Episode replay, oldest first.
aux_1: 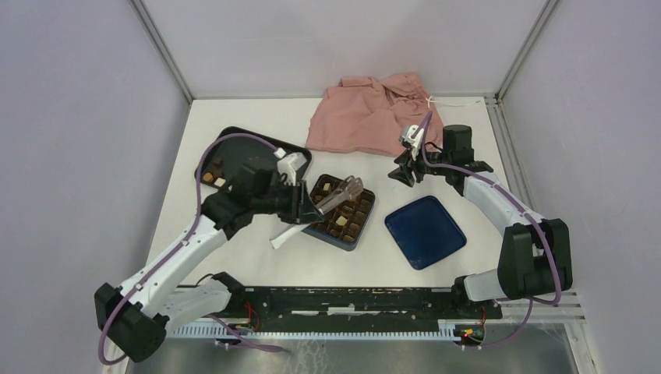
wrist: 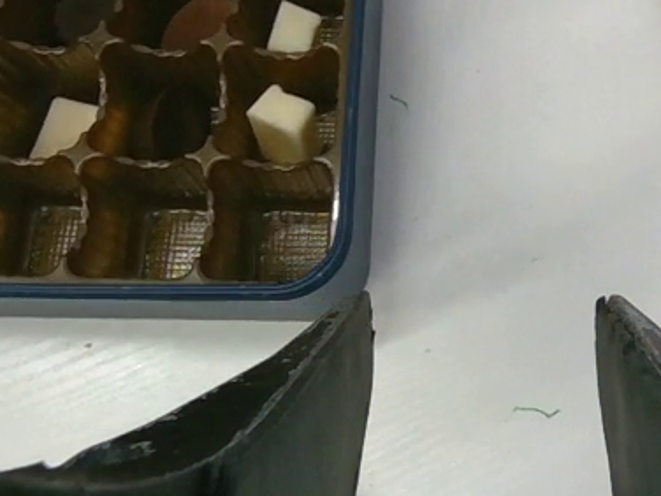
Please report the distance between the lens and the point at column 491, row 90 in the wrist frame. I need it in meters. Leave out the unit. 0.310
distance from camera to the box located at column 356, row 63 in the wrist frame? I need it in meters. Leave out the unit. 0.261
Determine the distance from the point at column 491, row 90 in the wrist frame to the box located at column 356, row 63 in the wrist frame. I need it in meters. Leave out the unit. 0.076
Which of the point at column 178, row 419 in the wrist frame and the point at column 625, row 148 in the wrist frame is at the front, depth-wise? point at column 178, row 419 in the wrist frame
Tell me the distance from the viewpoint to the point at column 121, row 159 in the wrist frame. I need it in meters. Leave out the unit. 0.277
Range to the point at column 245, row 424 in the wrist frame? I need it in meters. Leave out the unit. 0.088
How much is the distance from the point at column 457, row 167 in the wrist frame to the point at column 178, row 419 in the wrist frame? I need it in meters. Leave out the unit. 0.229
